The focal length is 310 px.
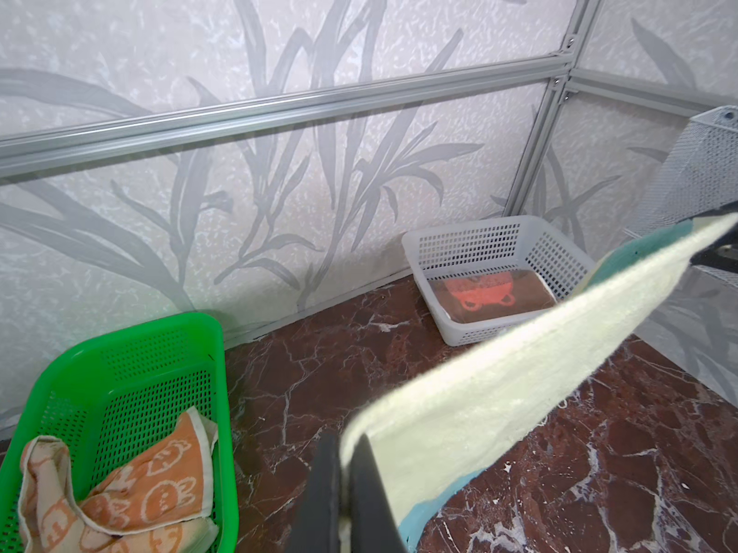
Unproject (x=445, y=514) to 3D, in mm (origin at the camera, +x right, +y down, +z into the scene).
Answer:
(102, 302, 431)

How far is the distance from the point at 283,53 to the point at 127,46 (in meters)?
0.178

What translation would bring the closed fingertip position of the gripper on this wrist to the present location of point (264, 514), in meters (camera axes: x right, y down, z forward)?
(-0.137, 0.254, 0.325)

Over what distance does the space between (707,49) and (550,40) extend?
230 mm

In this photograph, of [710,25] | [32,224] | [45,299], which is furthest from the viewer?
[710,25]

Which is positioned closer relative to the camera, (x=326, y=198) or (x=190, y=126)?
(x=190, y=126)

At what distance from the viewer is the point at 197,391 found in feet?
1.731

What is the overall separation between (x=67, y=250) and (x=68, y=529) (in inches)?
12.50

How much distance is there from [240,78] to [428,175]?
1.314 feet

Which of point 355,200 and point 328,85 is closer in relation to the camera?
point 328,85

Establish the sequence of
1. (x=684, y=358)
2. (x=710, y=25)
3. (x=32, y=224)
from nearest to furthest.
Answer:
(x=32, y=224), (x=710, y=25), (x=684, y=358)

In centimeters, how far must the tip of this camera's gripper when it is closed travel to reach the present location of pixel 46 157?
44.6

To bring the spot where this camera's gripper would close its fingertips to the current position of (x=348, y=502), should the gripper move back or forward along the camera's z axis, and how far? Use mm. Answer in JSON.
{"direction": "back", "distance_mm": 22}

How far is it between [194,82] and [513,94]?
598 millimetres

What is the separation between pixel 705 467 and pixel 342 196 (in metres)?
0.686

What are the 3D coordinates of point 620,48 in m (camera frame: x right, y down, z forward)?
(0.447, -0.382, 0.585)

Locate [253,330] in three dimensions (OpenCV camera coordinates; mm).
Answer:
(-242, 105, 634)

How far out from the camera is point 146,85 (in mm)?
349

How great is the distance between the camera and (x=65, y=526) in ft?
1.093

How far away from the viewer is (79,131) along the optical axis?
12.81 inches

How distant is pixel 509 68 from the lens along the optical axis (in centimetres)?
58.3

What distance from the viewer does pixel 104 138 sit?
1.098 feet

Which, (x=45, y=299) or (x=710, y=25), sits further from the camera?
(x=710, y=25)

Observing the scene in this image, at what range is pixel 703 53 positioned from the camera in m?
0.508

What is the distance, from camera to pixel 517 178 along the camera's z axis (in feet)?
2.683

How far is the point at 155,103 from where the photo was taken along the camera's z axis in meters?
0.363

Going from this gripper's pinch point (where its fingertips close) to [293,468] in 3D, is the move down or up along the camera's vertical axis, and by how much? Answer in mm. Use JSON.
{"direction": "down", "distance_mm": 217}
